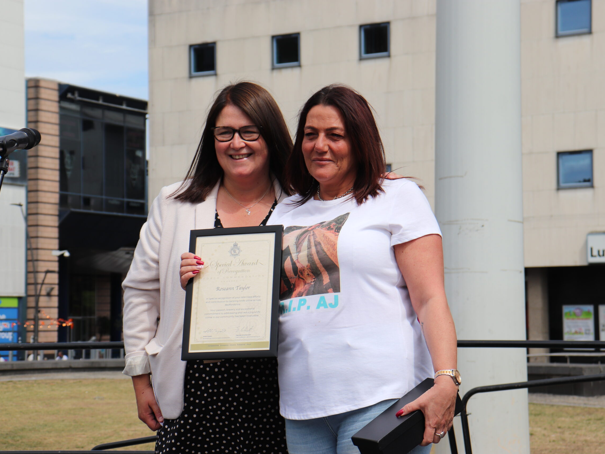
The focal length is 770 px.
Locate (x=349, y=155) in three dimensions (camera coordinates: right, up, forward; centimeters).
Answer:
(15, 23, 243)

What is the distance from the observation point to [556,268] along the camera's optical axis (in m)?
26.3

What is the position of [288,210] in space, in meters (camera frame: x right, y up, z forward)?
(-0.05, 0.06, 2.64)

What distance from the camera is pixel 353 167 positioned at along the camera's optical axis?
2473mm

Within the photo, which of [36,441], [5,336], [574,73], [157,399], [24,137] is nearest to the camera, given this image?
[157,399]

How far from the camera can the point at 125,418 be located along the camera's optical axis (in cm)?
1091

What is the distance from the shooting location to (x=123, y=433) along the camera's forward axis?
31.9ft

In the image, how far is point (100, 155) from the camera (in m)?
43.0

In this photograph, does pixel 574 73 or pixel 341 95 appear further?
pixel 574 73

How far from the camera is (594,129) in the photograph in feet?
78.2

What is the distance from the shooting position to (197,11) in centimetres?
2844

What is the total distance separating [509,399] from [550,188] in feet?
68.6

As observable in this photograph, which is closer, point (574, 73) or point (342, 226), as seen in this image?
point (342, 226)

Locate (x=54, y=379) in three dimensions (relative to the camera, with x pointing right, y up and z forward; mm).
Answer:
(-5154, -3178, 16022)

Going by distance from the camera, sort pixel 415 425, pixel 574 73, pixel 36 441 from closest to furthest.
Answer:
pixel 415 425
pixel 36 441
pixel 574 73

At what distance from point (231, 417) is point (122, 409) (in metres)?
9.63

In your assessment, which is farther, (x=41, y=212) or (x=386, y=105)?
(x=41, y=212)

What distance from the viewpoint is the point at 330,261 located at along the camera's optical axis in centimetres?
229

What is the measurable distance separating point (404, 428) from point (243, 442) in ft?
2.72

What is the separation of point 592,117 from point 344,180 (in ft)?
76.8

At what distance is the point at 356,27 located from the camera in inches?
1034

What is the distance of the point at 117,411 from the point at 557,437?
248 inches

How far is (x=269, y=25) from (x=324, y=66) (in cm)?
265
